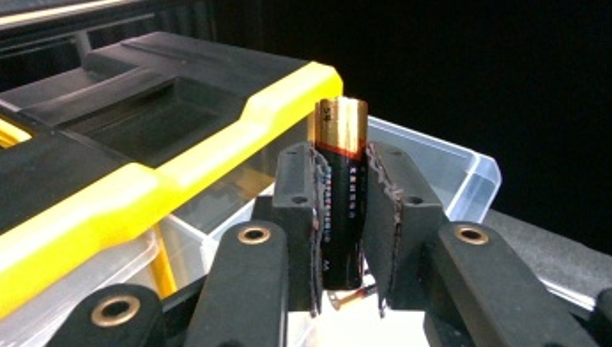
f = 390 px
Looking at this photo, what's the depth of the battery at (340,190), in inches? 3.8 in
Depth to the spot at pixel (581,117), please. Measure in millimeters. 1015 mm
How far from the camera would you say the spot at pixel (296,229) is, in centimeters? 7.9 cm
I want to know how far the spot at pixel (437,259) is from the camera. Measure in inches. 2.8 in
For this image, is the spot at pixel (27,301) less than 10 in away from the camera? Yes
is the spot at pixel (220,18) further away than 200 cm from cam No
